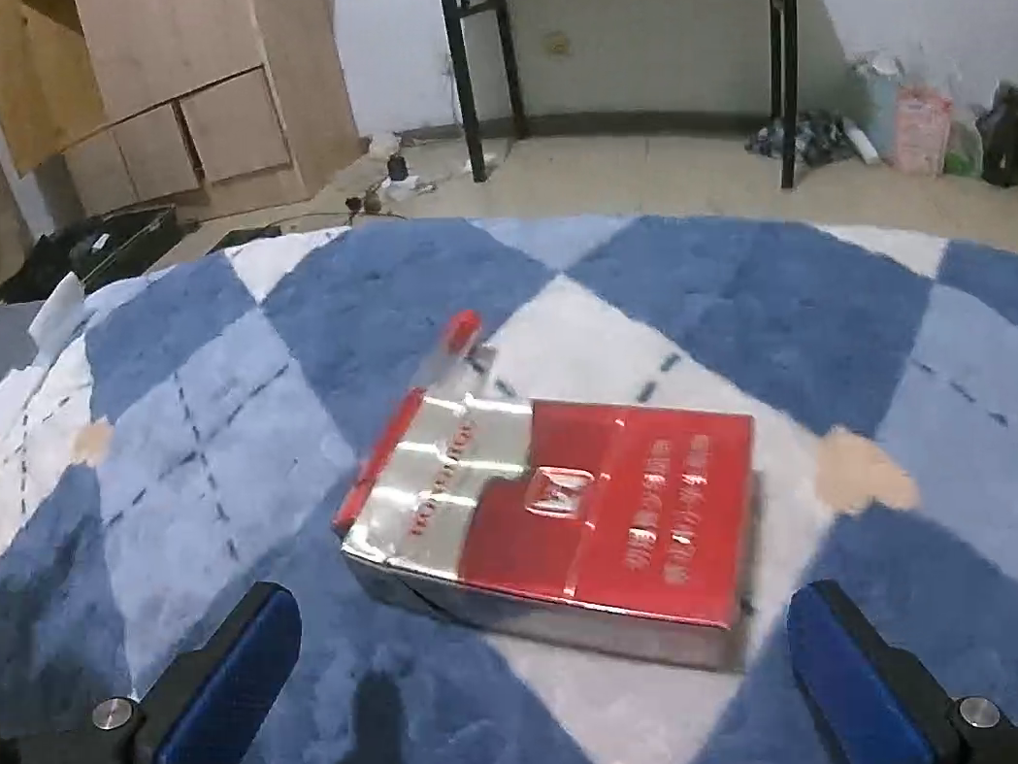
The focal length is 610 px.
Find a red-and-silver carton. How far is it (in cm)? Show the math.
Position in the image: (435, 528)
Endpoints: (520, 633), (604, 404)
Size in pixels = √((604 - 520)² + (633 - 404)²) = 244 px
Real size ≈ 6.3 cm
Depth = focal length × real size / size in pixels = 610 × 6.3 / 244 = 15.8 cm
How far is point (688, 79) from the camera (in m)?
1.68
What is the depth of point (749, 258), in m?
0.23
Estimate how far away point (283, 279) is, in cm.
28.8
